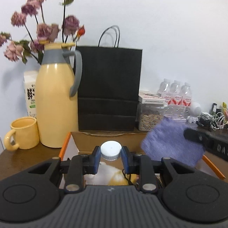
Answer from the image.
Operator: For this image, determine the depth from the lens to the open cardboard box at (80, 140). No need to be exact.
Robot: Roughly 345 millimeters.
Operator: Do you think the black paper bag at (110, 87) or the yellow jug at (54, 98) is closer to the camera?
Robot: The yellow jug.
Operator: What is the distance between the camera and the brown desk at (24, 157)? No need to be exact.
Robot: Roughly 300 millimeters.
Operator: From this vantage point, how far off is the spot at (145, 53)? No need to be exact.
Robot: Roughly 552 millimeters.
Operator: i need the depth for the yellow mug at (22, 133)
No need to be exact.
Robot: Roughly 318 millimeters.
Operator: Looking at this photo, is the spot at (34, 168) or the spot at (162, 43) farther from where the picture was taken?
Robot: The spot at (162, 43).
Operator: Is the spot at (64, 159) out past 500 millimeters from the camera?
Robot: No.
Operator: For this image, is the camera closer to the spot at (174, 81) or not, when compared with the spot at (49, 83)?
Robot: No.
